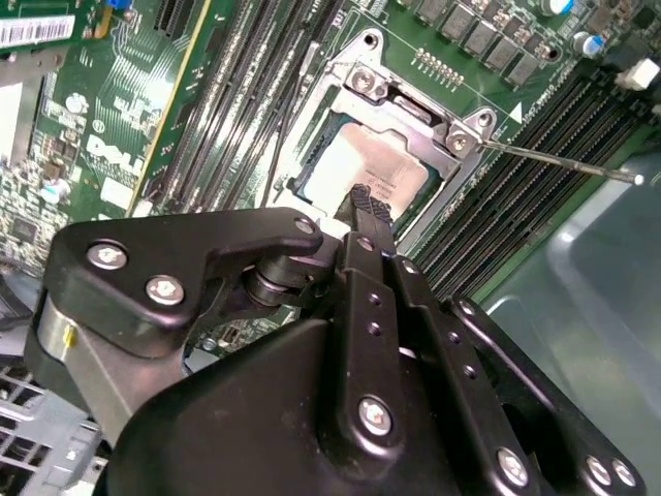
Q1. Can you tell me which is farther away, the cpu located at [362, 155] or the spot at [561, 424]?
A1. cpu located at [362, 155]

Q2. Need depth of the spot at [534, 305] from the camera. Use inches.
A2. 7

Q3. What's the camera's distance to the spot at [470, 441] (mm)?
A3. 67

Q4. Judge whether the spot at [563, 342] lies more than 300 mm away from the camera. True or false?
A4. false

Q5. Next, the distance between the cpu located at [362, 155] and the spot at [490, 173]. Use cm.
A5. 6

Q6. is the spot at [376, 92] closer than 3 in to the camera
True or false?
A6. false

